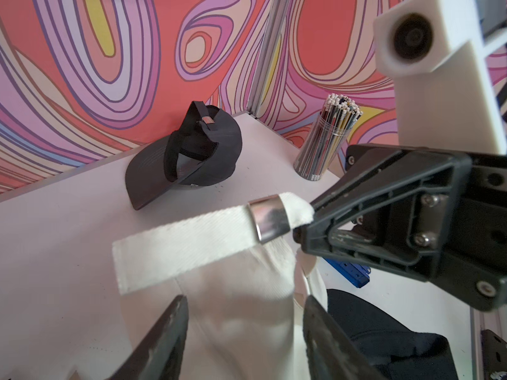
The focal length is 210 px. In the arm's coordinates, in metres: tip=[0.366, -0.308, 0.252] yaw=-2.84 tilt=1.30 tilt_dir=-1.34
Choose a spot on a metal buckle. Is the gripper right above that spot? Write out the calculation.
Metal buckle: at (268, 218)
Going straight down, the gripper lands: below the picture
Offset right in the picture ≈ 0.004 m
Offset up in the picture ≈ 0.027 m
Picture right, in the arm's axes = (cos(yaw), sin(yaw)) = (cos(-2.84), sin(-2.84)) = (-0.955, -0.297)
Picture up, in the arm's axes = (-sin(yaw), cos(yaw)) = (0.297, -0.955)
Move = offset right * picture right + offset up * picture up = 0.004 * (-0.955, -0.297) + 0.027 * (0.297, -0.955) = (0.004, -0.027) m
New position = tip + move = (0.366, -0.308) + (0.004, -0.027) = (0.370, -0.335) m
Length of the move = sqrt(0.004^2 + (-0.027)^2) = 0.027 m
Lined up (within 0.02 m)? 0.027 >= 0.02, so no
